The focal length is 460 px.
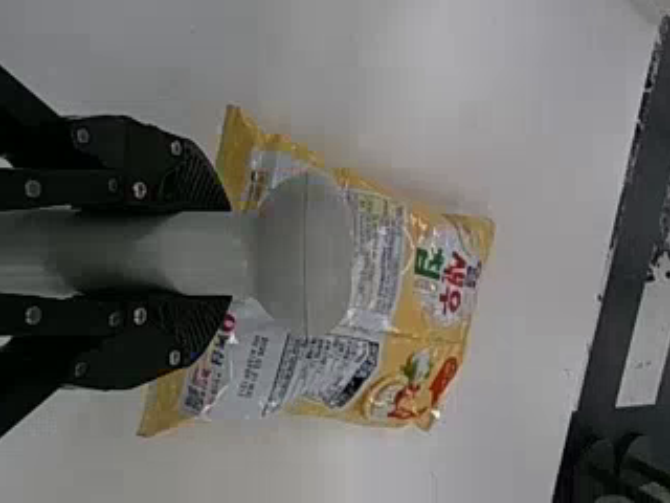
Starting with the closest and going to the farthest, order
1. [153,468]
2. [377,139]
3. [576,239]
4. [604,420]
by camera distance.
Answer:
1. [153,468]
2. [377,139]
3. [576,239]
4. [604,420]

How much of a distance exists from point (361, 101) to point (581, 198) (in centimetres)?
29.5

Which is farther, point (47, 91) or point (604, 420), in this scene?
point (604, 420)

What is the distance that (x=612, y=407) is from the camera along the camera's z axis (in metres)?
2.042

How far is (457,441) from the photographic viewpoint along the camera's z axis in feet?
1.460

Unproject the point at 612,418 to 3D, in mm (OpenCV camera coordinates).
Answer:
(1326, 798, 2059)

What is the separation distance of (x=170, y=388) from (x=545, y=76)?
41.8 cm

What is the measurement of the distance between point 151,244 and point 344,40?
215mm

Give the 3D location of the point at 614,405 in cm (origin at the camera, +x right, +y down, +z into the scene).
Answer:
(133.3, 73.7, 205.5)

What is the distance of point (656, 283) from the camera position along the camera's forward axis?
2.064 m

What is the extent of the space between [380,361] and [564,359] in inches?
13.07

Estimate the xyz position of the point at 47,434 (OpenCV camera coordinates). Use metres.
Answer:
(-0.164, 0.105, 0.273)

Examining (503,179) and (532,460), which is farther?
(532,460)

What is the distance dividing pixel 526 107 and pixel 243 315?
0.332m

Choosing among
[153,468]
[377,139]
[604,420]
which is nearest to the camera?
[153,468]

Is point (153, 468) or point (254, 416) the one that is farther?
point (153, 468)

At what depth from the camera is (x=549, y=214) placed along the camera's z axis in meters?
0.459

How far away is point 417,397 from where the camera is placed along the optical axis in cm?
32.2

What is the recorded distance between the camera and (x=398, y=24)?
34.0cm

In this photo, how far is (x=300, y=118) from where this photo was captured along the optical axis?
315mm

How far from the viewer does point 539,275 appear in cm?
46.6

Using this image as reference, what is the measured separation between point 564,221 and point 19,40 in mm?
473

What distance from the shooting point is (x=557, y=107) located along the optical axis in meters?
0.439
